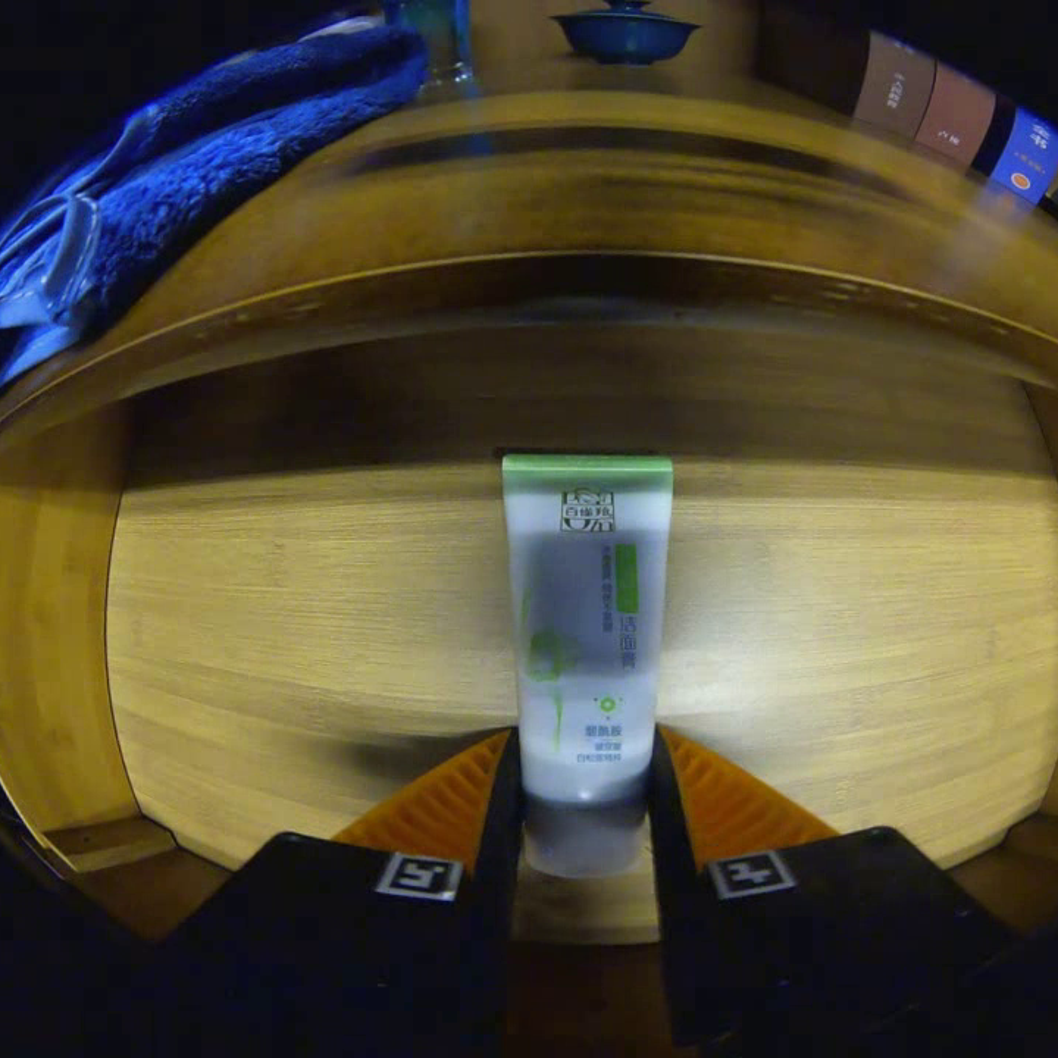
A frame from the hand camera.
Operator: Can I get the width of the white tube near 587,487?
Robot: about 3.6 cm
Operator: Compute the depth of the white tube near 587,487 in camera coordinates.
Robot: about 11.2 cm
